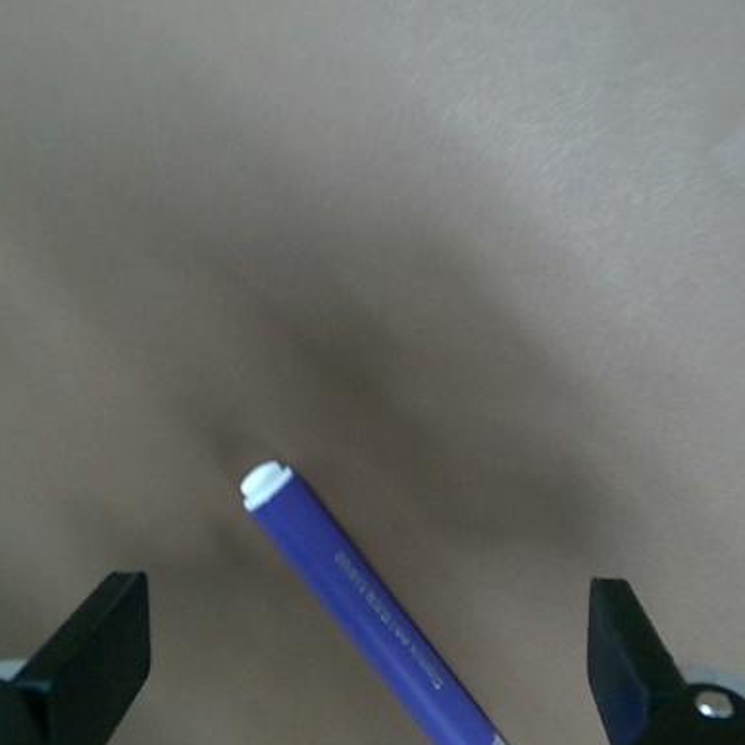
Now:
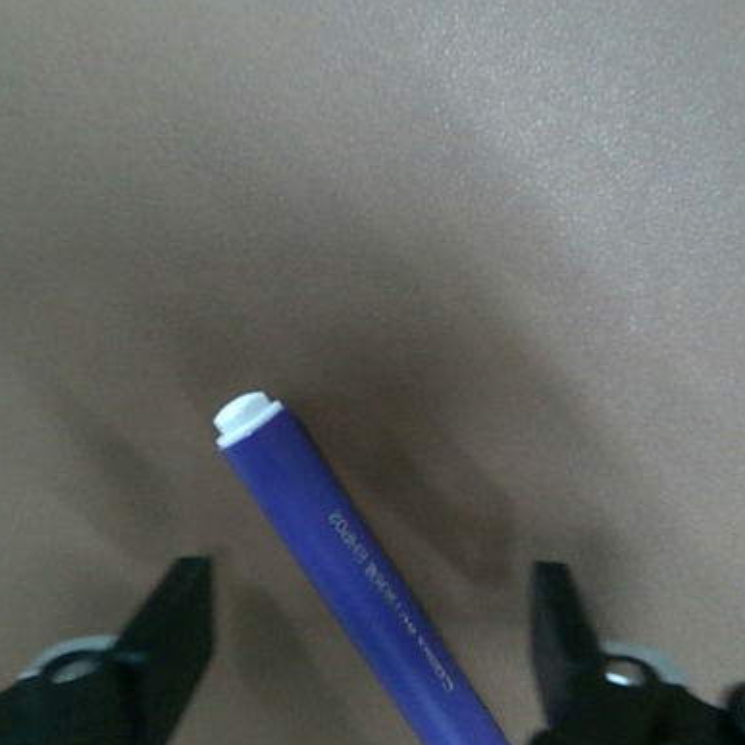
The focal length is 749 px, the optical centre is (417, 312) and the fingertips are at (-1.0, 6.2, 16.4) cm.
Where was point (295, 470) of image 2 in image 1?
[306, 526]
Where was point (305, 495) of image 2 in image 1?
[314, 542]
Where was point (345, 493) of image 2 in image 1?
[348, 539]
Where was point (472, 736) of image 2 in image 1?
[463, 725]
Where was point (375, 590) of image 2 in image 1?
[372, 613]
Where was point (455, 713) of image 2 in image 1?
[447, 707]
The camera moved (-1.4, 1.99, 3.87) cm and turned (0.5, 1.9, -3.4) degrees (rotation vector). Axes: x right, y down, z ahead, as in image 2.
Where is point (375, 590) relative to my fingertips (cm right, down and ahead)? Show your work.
Match in image 1: (372, 613)
Lens distortion: small
Without the rotation = (372, 613) rotated by (-0.5, -1.9, 3.4) degrees = (329, 618)
Disparity in x = 329 − 375 = -46 px
Pixels from centre = 329 − 417 = -88 px
Depth = (focal length × move right − pixels from centre × move ahead) / disparity = (749 × (-1.4) − (-88) × 3.87) / (-46) = (-1048.6 − (-340.56)) / (-46) = -708.04 / (-46) = 15.4 cm
Right of the camera = (x − centre x) × depth / focal length = (375 − 417) × 15.4 / 749 = -0.9 cm
Down from the camera = (y − centre y) × depth / focal length = (590 − 312) × 15.4 / 749 = 5.7 cm
From the fingertips = (right, down, depth) − fingertips = (-0.9, 5.7, 15.4) − (-1.0, 6.2, 16.4) = (0.1, -0.5, -1.0) cm
Would closing now pinch that exact spot? yes
